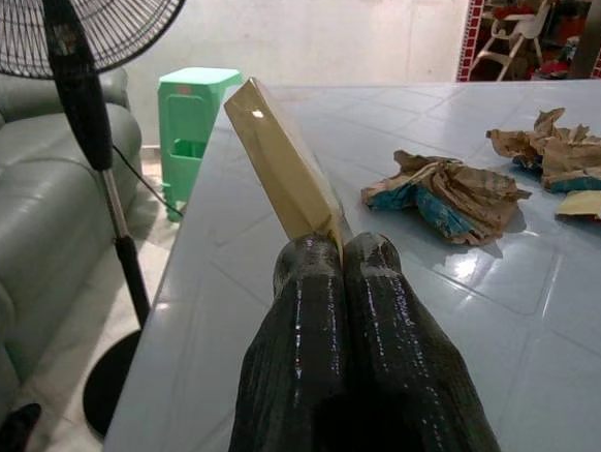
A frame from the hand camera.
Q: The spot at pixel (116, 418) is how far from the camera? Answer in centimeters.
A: 20.2 centimeters
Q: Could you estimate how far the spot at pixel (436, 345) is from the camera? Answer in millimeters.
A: 64 millimeters
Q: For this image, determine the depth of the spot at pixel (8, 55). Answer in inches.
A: 22.4 inches
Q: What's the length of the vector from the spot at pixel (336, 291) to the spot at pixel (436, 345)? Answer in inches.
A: 0.7 inches
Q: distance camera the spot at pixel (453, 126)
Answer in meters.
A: 0.583 meters
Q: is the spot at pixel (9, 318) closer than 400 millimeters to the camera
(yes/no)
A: no
